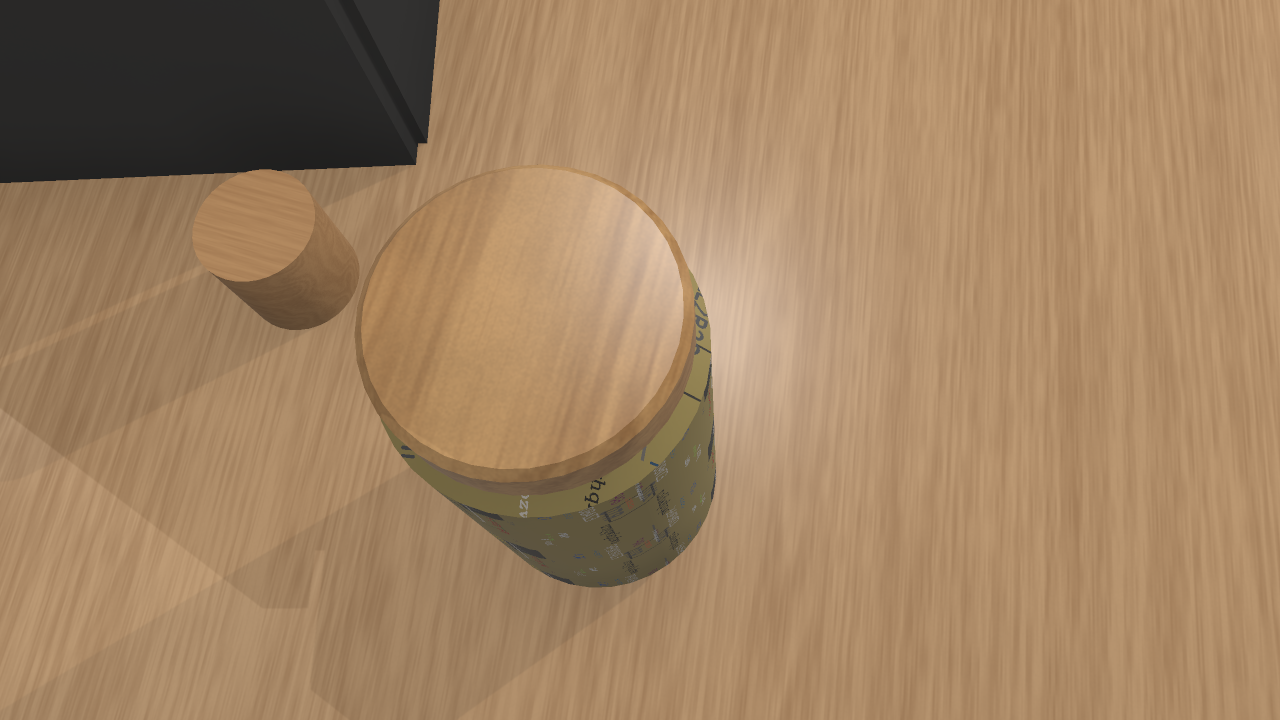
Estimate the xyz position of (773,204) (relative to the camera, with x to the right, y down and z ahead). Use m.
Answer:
(0.047, -0.054, 0.342)

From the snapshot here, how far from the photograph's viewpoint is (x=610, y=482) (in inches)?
7.60

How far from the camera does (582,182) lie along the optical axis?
0.646 feet

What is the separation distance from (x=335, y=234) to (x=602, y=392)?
180 mm

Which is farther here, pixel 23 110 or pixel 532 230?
pixel 23 110

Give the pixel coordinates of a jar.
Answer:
[547, 369]

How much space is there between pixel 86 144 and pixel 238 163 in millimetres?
51

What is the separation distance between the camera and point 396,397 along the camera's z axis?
7.25 inches

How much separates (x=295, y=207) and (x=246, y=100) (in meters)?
0.044

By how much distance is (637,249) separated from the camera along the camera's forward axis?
191mm

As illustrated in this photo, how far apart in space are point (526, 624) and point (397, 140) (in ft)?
0.564

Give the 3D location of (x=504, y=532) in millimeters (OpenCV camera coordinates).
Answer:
(-30, 39, 220)

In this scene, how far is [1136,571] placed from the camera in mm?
290

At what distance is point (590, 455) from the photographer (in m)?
0.178

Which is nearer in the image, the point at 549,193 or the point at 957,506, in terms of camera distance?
the point at 549,193

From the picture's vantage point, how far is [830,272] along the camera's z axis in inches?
13.06

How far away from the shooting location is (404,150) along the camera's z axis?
351 mm
